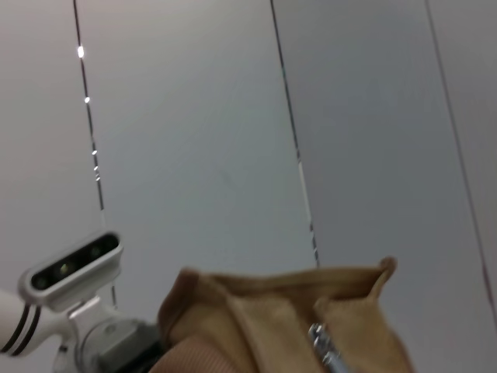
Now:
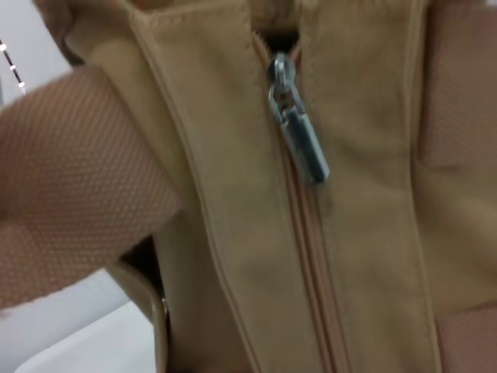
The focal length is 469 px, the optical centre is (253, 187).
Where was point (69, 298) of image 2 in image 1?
out of view
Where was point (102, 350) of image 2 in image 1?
out of view
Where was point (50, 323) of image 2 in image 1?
out of view
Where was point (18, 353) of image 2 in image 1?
out of view
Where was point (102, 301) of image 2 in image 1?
out of view
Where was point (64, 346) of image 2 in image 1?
out of view
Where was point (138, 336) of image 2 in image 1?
out of view
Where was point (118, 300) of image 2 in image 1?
out of view
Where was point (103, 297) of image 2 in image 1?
out of view
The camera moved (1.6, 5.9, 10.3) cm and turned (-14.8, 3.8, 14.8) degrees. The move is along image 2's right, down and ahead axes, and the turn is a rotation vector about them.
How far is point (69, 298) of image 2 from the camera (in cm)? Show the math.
Match in image 1: out of view, so can't triangulate
Estimated depth ≈ 72.4 cm
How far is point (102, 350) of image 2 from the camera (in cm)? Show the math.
Match in image 1: out of view, so can't triangulate
Estimated depth ≈ 66.8 cm
